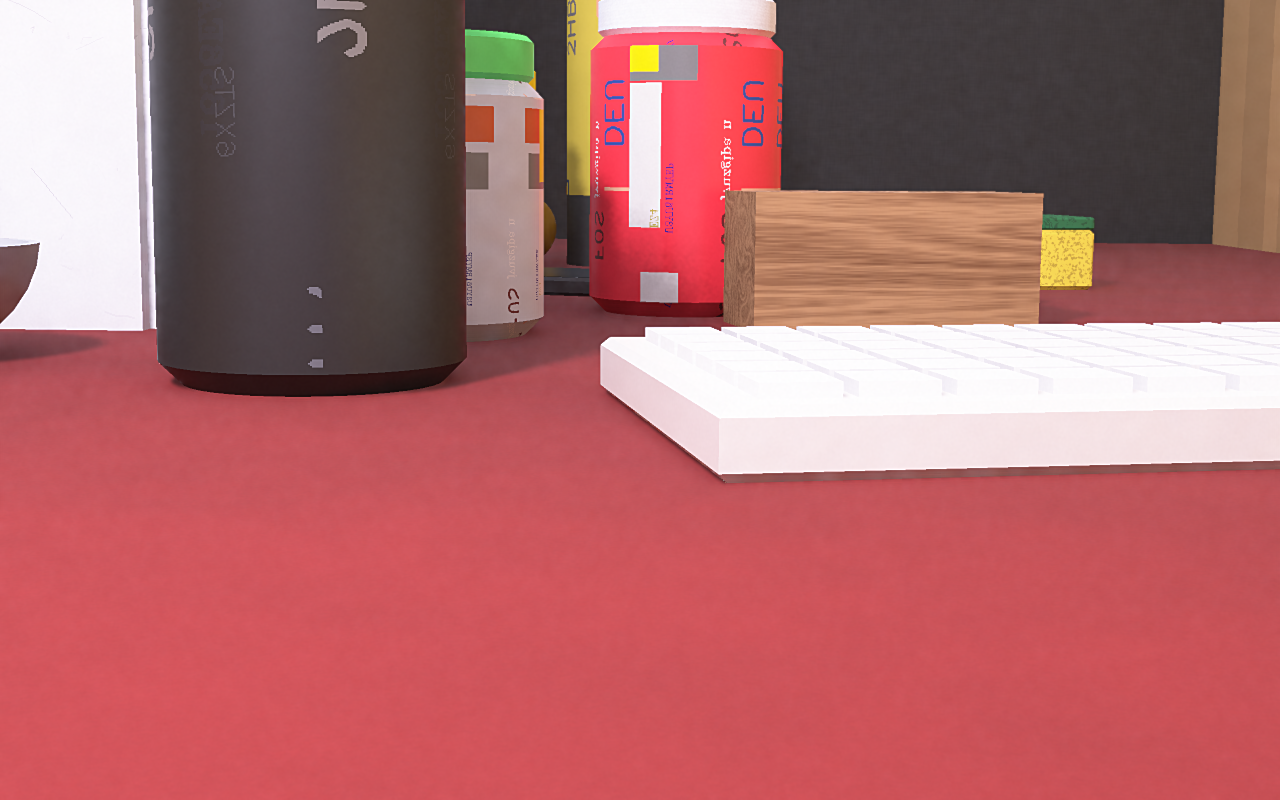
(1) What's the distance from my viewpoint to the jar at column 677, row 146 (centimetres)?
Solution: 64 cm
(2) Estimate the camera's range to the block at column 881, row 258. Answer in centimetres.
Solution: 61 cm
(3) From the block at column 881, row 258, how far is the jar at column 677, row 146 (centimetres)?
Solution: 9 cm
(4) Between the spot at pixel column 559, row 22 and the spot at pixel column 610, row 750, which is further from where the shot was taken?
Solution: the spot at pixel column 559, row 22
(5) From this vantage point, how far off is the spot at pixel column 1266, row 90 (centimetres)?
Solution: 125 cm
(6) Measure how far the spot at pixel column 85, row 593 and the spot at pixel column 1152, row 417 are from each other. Answer in centimetres.
Solution: 19 cm
(7) What is the distance between the camera and the spot at pixel column 85, row 593 (centimetres)?
Solution: 23 cm
(8) Straight-line distance, the spot at pixel column 610, row 750 to the spot at pixel column 1225, row 351 (centimetres)?
Solution: 25 cm
